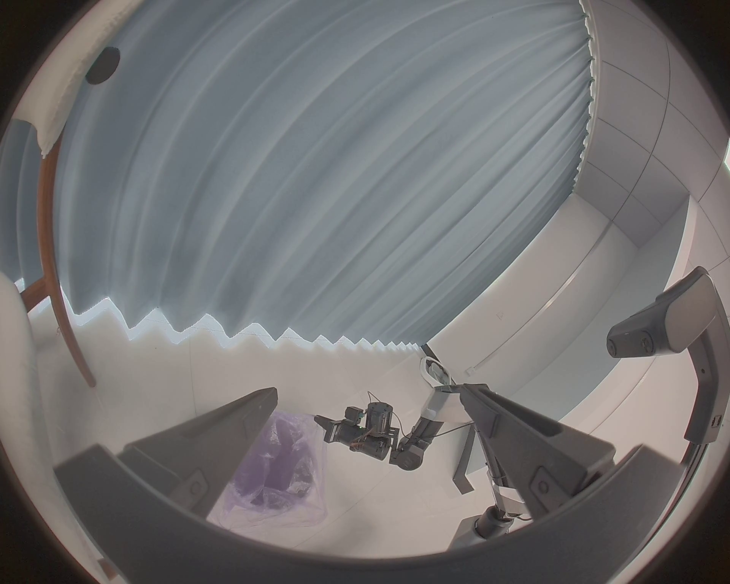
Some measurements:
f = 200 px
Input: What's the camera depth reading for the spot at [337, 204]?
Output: 575 mm
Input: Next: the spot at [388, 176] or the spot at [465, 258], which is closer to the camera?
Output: the spot at [388, 176]
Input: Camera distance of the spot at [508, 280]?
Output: 1830 mm
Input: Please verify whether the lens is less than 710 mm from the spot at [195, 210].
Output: yes
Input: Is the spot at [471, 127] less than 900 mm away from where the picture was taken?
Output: yes
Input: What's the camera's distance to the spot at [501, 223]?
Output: 1039 mm
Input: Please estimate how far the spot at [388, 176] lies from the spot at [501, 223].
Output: 907 mm
